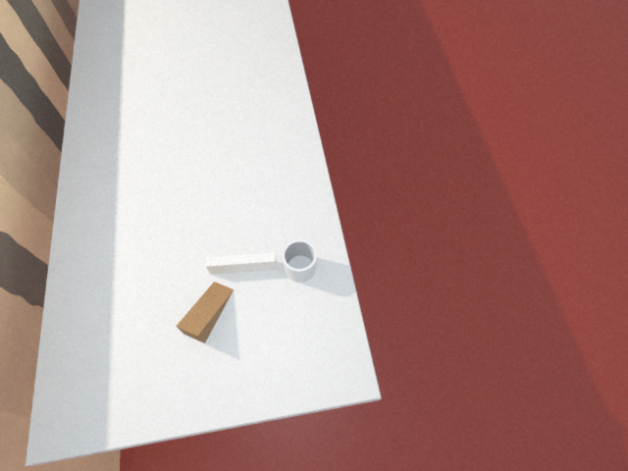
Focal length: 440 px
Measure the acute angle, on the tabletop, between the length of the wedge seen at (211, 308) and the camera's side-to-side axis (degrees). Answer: around 67 deg
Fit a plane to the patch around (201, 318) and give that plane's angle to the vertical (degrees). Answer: around 64 deg
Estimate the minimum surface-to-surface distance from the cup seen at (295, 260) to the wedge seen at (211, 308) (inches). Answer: around 4.6 inches
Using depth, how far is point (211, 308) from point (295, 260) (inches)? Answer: around 8.2 inches
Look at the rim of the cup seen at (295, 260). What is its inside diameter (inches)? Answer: around 2.5 inches
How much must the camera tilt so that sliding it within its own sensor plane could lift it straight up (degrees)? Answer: around 62 deg
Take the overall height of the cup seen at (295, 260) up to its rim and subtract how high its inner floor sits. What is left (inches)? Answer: around 2.6 inches
